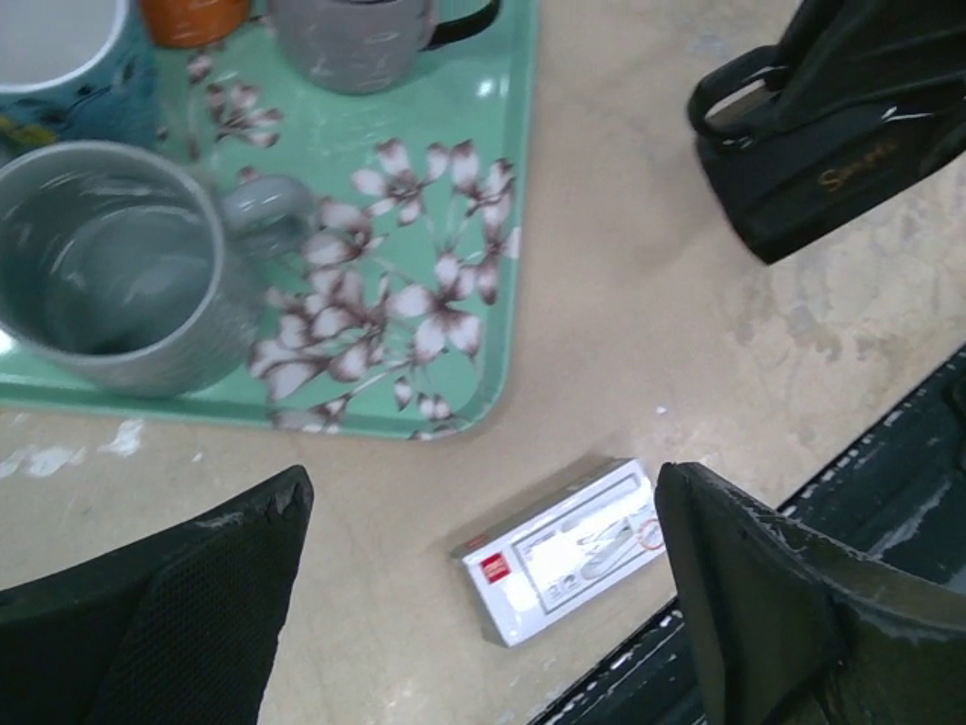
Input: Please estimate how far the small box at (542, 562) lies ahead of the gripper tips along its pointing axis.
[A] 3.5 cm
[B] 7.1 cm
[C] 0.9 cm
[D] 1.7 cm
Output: B
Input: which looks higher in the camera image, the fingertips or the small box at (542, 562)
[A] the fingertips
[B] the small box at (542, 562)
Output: A
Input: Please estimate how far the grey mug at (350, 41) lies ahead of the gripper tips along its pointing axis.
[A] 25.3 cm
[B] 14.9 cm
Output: A
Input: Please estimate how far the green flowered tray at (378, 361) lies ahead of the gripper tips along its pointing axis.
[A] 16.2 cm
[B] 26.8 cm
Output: A
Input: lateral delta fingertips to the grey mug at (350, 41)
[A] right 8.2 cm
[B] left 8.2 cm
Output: B
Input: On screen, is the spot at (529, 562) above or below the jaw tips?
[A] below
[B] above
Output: A
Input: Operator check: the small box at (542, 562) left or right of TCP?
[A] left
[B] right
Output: B
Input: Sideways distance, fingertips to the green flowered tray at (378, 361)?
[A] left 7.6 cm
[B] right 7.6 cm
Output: A
